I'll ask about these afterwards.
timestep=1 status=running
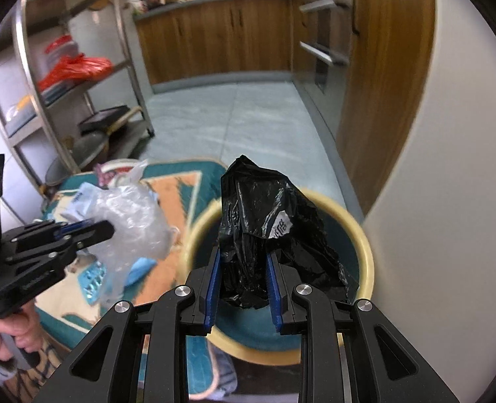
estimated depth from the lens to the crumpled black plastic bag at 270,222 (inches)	4.5
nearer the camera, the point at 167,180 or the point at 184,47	point at 167,180
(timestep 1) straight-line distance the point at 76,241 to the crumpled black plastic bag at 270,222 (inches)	5.9
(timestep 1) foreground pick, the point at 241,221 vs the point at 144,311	point at 144,311
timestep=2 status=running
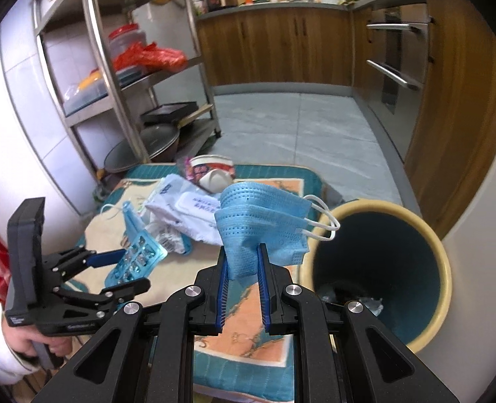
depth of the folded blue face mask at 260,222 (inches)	5.0
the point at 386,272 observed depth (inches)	13.4
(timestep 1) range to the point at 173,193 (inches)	14.4
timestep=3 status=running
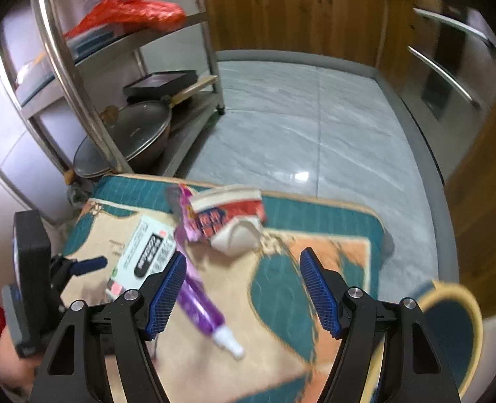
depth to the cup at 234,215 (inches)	9.2
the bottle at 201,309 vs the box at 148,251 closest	bottle
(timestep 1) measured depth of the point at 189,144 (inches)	35.1
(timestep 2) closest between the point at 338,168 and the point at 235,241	point at 235,241
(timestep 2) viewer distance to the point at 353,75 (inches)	47.4
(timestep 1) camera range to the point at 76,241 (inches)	4.6
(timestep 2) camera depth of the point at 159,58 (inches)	18.9
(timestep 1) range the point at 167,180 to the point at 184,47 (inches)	57.1
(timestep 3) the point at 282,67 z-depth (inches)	44.7
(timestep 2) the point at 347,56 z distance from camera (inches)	43.3
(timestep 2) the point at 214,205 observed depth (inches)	13.5
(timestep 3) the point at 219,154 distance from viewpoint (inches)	27.0
